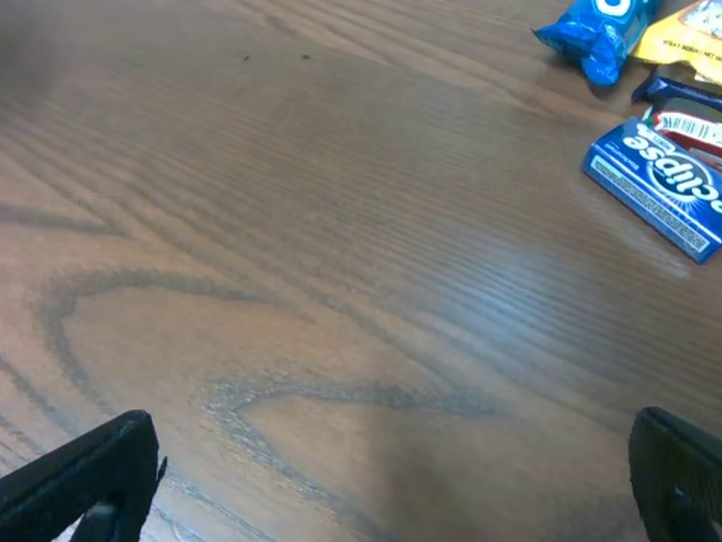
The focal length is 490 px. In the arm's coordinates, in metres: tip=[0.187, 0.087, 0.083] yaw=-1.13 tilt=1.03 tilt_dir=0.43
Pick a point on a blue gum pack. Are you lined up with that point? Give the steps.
Blue gum pack: pixel (694, 205)
Spot straight below the gripper: (385, 516)
Offset right in the picture ≈ 0.143 m
Offset up in the picture ≈ 0.127 m
Picture right, in the arm's axes = (cos(yaw), sin(yaw)) = (cos(-1.13), sin(-1.13)) = (0.427, -0.904)
Picture up, in the arm's axes = (-sin(yaw), cos(yaw)) = (0.904, 0.427)
Move = offset right × picture right + offset up × picture up = 0.143 × (0.427, -0.904) + 0.127 × (0.904, 0.427) = (0.176, -0.075) m
Target = tip + move = (0.187, 0.087) + (0.176, -0.075) = (0.363, 0.012) m
Distance to move = √(0.176² + (-0.075)²) = 0.191 m
Lined up (within 0.02 m)? 0.191 ≥ 0.02, so no
